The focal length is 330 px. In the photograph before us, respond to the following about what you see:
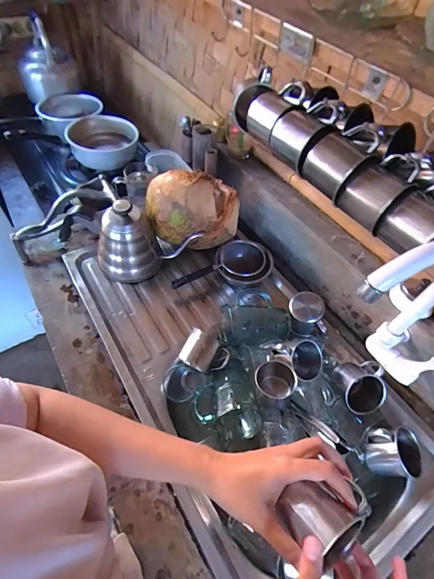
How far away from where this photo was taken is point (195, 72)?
3.109ft

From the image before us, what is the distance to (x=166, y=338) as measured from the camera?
0.63 m

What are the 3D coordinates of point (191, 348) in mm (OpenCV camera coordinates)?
(-45, 102, 570)

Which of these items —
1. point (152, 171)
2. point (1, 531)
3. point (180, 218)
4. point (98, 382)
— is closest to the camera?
point (1, 531)

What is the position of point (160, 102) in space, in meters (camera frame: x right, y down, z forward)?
(-0.178, -0.583, 1.018)

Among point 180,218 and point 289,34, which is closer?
point 289,34

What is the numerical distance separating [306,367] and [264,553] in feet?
0.90

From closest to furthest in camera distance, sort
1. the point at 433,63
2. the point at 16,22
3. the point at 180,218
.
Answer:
the point at 433,63 → the point at 180,218 → the point at 16,22

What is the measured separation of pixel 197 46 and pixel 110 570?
1.07 m

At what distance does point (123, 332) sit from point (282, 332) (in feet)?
1.00

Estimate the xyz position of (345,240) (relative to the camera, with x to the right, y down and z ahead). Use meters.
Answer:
(0.261, -0.099, 0.661)

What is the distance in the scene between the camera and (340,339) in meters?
0.63

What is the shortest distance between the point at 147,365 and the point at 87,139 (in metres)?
0.76

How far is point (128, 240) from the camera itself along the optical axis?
63.0cm

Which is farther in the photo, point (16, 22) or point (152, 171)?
point (16, 22)

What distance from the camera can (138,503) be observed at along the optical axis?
0.46 meters

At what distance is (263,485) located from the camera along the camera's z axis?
31.7 cm

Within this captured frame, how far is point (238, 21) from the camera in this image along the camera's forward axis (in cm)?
52.6

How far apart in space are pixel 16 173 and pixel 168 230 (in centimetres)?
77.7

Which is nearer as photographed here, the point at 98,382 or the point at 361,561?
the point at 361,561

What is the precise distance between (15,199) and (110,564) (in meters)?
1.08

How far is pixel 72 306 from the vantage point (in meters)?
0.65

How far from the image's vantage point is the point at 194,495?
1.545 ft
